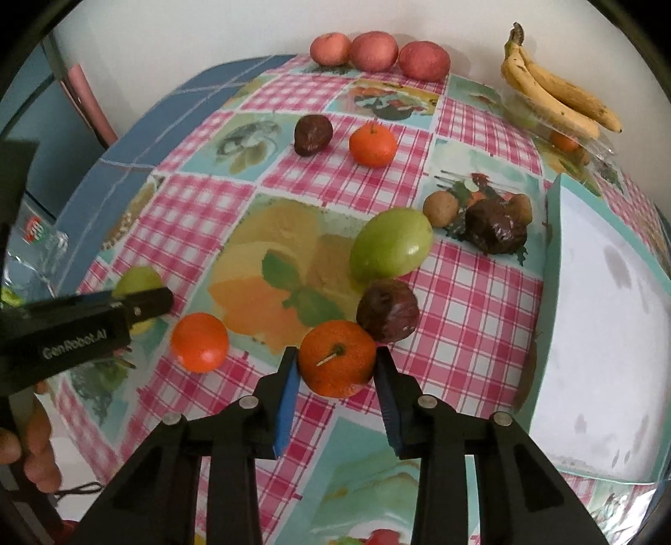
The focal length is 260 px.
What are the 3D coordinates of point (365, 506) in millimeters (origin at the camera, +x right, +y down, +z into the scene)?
(17, 121, 104)

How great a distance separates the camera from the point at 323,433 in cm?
12.4

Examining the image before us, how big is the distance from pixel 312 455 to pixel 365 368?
0.209ft

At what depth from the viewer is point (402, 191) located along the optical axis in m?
0.184

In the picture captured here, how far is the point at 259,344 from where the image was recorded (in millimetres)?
147

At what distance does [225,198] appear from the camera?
0.643 feet

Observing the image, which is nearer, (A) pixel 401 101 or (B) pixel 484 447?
(B) pixel 484 447

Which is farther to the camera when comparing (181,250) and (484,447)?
(181,250)

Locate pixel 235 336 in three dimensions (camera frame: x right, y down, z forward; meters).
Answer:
(-0.062, 0.030, 0.150)

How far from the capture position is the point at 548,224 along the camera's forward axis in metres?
0.155

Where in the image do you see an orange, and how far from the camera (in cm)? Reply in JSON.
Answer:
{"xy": [372, 145], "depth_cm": 17.2}

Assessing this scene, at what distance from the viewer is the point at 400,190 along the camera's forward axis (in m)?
0.185

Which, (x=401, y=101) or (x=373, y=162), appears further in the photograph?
(x=401, y=101)

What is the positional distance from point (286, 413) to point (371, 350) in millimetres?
47

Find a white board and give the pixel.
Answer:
[604, 315]

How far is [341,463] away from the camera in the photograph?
11.7cm

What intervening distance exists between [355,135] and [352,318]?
14.0 centimetres

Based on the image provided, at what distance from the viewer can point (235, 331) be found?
152 millimetres

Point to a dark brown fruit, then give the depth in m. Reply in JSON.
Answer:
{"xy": [388, 310], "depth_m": 0.097}

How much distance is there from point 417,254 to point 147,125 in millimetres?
510
